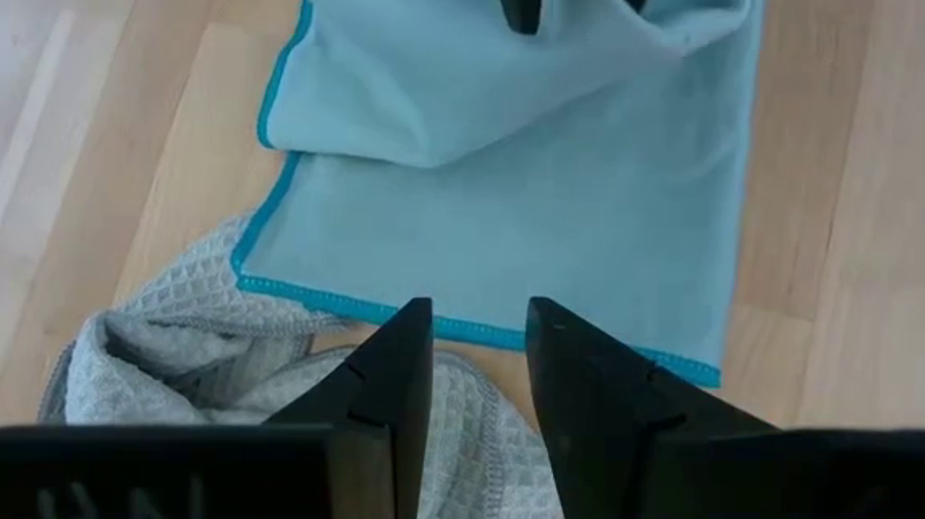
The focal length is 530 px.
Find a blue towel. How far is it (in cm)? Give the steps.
Location: (515, 164)
Edges: (267, 90), (744, 165)
Span in pixels = sqrt((744 - 267)^2 + (165 - 90)^2) = 483 px
Real span: about 20.2 cm
Distance from the camera = focal length * real span / span in pixels = 530 * 20.2 / 483 = 22.2 cm
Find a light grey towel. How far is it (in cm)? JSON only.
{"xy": [188, 358], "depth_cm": 20.2}
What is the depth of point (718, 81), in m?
0.206
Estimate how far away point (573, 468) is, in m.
0.078
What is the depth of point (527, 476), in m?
0.179
